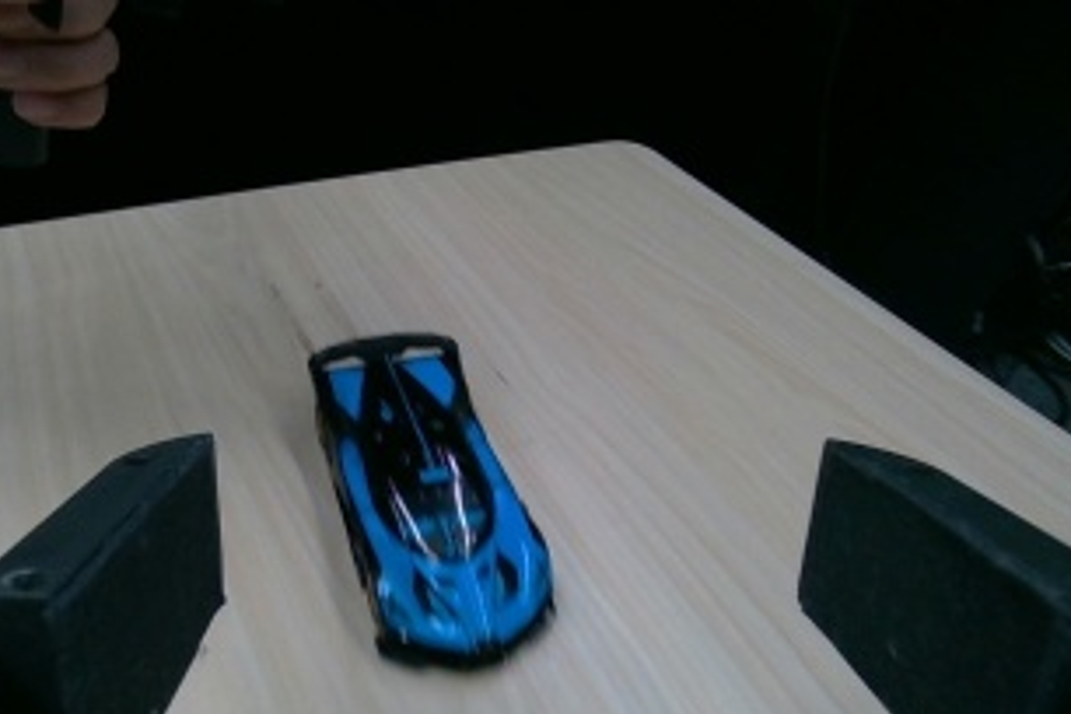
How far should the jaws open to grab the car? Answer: ~64 mm
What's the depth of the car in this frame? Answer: ~270 mm
